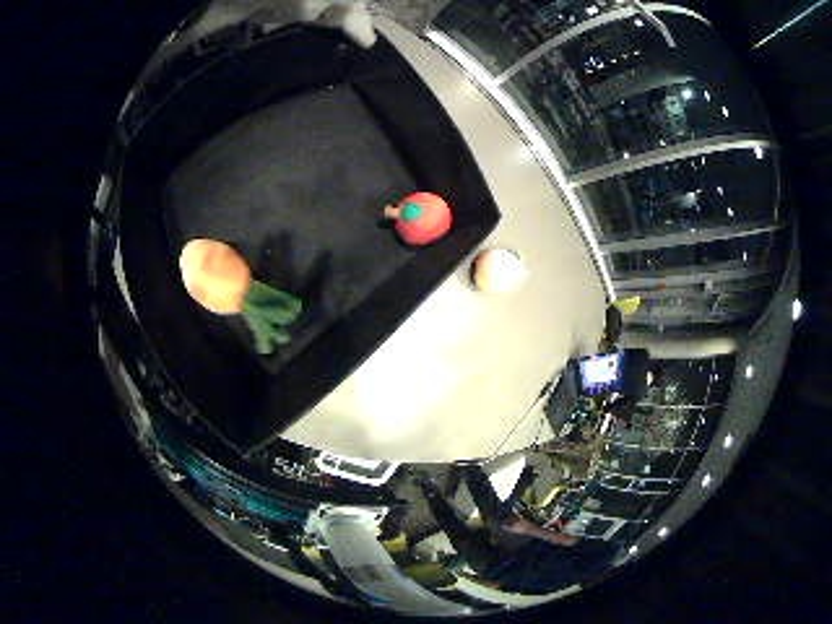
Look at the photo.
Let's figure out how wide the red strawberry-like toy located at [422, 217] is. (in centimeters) approximately 7.4 centimeters
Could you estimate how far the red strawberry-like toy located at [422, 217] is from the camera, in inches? approximately 10.2 inches
